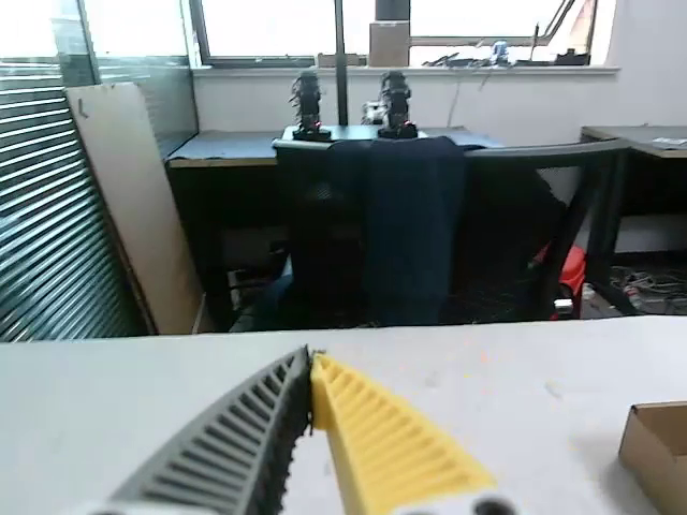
### Find the distance between point <579, 130> and the camera. I need it in inches.
75.4

### Is point <488, 355> at a shallower depth than point <439, 471>? Return a boolean.
false

### In three-dimensional space, how far apart are point <579, 130> and point <469, 344> in inches?
67.7

